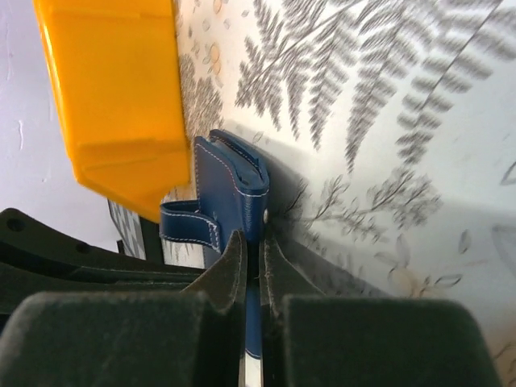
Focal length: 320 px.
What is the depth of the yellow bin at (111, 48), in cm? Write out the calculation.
Physical size ≈ 7.9 cm
Opposite edges: (59, 115), (181, 101)
Size in pixels = sqrt((181 - 59)^2 + (115 - 101)^2) = 123 px
Depth = focal length * physical size / size in pixels = 320 * 7.9 / 123 = 20.6 cm
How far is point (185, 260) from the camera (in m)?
0.304
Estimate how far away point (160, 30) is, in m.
0.209
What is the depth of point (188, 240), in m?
0.187
